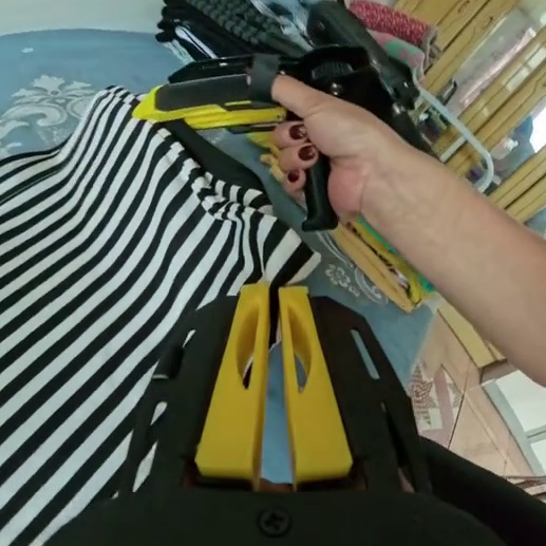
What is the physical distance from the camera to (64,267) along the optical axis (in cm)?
18.9

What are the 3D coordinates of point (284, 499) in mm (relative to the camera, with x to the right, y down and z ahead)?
(2, 43, 47)

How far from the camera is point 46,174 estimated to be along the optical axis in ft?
0.72

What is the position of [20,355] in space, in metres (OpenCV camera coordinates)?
(-0.155, 0.046, 0.139)

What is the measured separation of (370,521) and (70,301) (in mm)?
210

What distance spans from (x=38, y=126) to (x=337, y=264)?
1.288 ft

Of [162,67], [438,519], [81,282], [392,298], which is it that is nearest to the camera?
[438,519]

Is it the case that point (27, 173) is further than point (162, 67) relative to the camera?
No

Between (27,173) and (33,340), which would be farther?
(27,173)

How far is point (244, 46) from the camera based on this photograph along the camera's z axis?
1.765 feet

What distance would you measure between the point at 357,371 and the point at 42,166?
0.31 metres

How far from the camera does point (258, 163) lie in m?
0.40

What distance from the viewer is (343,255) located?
35.2 centimetres

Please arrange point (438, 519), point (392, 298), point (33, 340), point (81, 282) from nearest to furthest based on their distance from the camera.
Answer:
point (438, 519)
point (33, 340)
point (81, 282)
point (392, 298)

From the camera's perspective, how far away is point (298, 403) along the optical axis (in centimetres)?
7.4

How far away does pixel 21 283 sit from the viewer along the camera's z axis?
6.45 inches

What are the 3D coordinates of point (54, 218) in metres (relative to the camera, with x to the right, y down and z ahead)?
(-0.179, -0.049, 0.205)

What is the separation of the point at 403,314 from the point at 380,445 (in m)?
0.31

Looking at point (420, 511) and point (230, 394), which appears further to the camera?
point (230, 394)

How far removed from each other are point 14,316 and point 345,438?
0.673 feet

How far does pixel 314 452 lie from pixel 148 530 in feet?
0.13

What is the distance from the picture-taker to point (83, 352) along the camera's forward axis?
0.534 ft

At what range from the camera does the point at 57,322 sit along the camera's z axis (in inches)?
6.46
